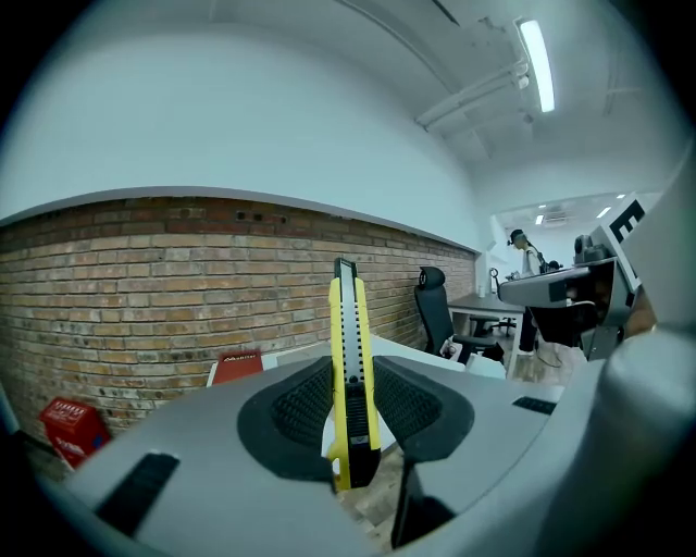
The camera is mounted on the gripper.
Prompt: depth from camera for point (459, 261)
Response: 184.1 cm

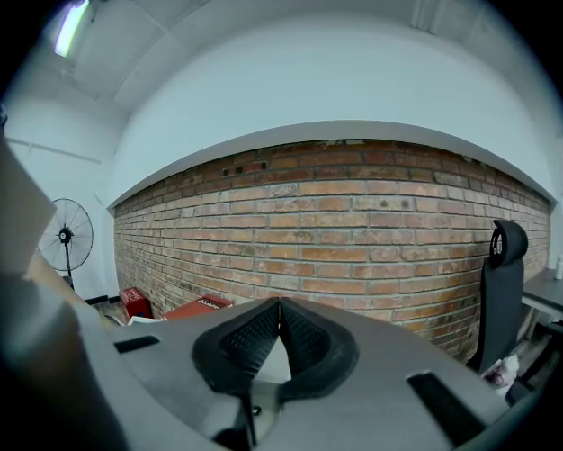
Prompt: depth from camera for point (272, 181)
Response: 50.1 cm

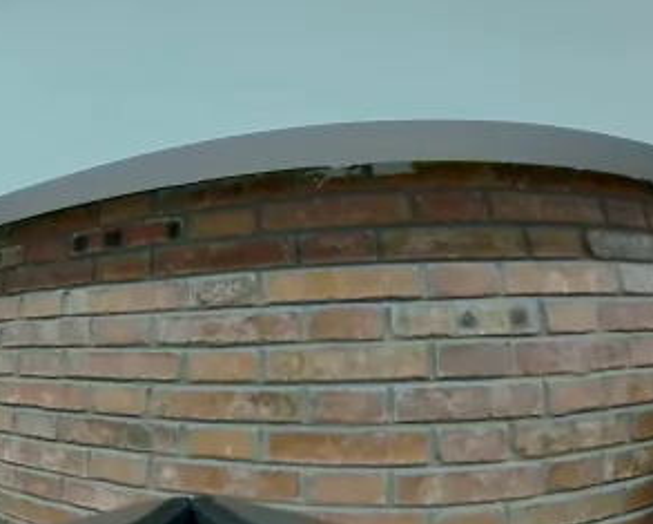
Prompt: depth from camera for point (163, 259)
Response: 49.1 cm

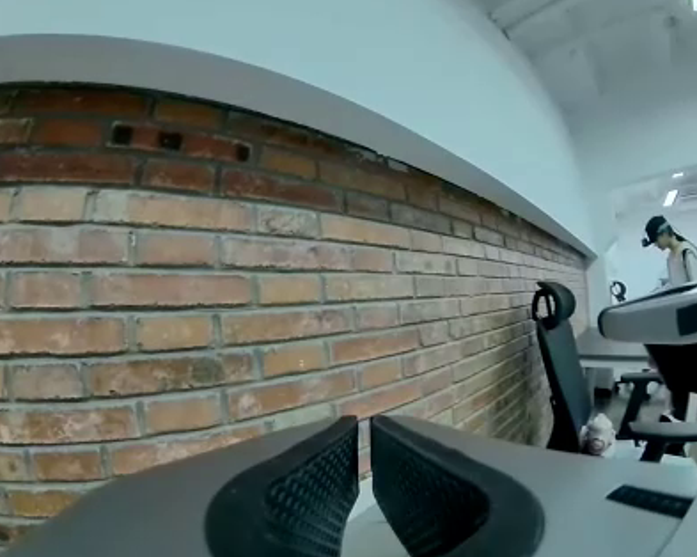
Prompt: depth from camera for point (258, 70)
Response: 29.2 cm

